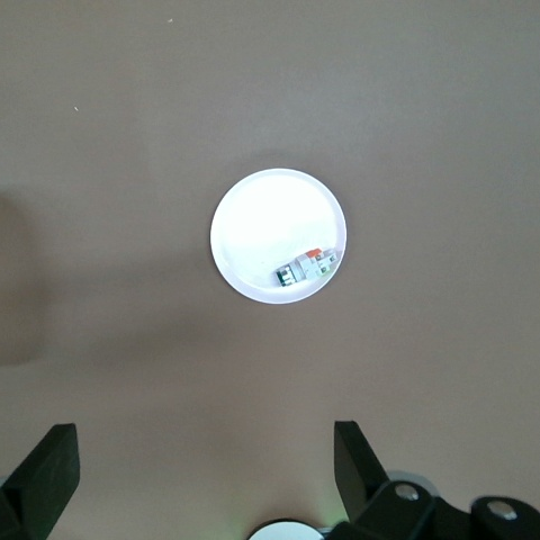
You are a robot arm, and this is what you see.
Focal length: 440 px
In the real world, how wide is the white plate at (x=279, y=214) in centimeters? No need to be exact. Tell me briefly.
Looks like 18 centimetres.
